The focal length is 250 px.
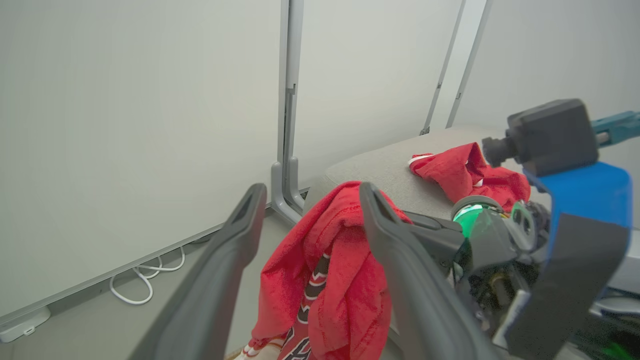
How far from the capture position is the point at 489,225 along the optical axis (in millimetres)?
127

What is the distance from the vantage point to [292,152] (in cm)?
90.1

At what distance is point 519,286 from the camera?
0.320ft

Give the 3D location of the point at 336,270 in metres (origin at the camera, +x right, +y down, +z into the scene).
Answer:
(0.011, 0.065, 0.161)

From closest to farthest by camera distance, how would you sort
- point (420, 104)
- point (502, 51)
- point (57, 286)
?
point (57, 286), point (502, 51), point (420, 104)

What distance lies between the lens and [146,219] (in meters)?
0.618

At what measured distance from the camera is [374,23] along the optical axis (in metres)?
0.902

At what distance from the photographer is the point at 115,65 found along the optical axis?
0.459 m

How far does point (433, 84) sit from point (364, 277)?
1553 millimetres

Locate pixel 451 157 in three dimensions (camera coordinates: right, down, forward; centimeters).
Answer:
(24.9, -2.9, 46.1)

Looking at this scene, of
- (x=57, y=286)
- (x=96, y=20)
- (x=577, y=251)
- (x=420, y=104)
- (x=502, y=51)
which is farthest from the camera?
(x=420, y=104)

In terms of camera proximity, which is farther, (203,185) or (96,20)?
(203,185)

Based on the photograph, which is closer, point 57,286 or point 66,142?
point 66,142

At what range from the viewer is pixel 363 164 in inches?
25.33

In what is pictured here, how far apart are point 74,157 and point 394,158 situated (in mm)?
729

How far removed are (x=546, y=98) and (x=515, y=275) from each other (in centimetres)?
143.5

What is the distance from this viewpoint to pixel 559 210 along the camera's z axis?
0.314 ft

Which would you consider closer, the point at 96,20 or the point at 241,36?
the point at 96,20

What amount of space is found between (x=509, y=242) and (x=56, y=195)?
719mm

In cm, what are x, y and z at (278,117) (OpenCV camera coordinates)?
(-13.5, -18.1, 79.3)

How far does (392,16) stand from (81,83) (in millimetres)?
1008

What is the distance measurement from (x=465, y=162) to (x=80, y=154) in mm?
747

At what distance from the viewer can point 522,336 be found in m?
0.098
